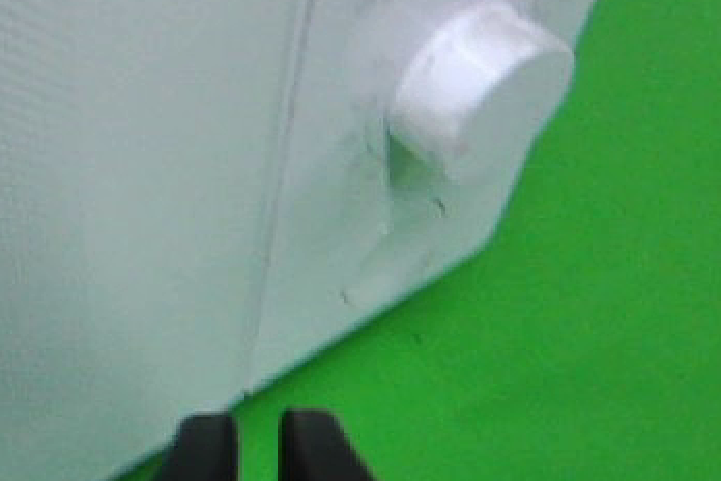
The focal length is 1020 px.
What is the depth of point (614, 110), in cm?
40.5
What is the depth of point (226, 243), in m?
0.225
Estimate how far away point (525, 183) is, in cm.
37.4
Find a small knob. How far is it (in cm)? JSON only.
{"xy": [483, 86], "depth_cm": 20.7}
